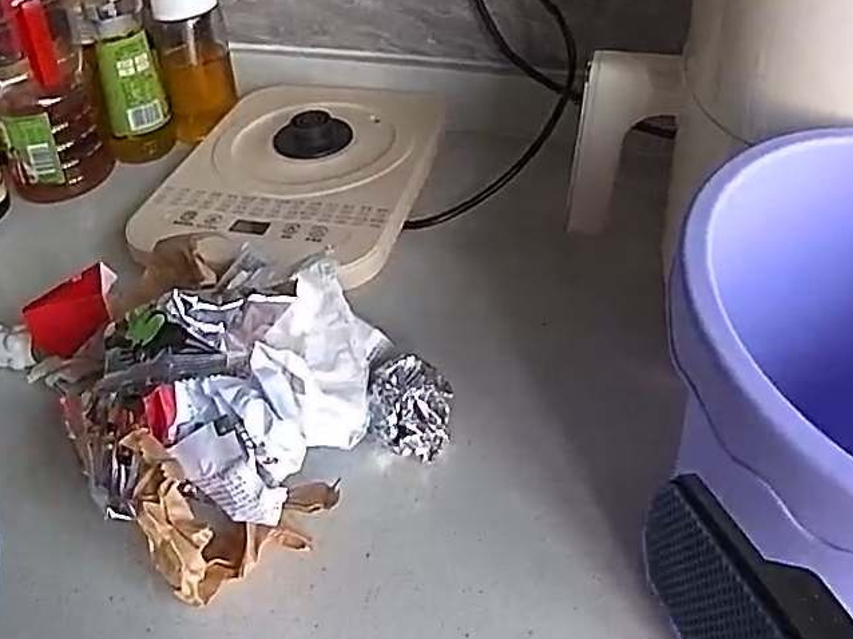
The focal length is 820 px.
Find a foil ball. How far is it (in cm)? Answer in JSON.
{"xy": [415, 404], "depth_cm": 35.8}
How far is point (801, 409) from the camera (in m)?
0.316
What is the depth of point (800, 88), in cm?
28.2
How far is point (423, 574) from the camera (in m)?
0.323
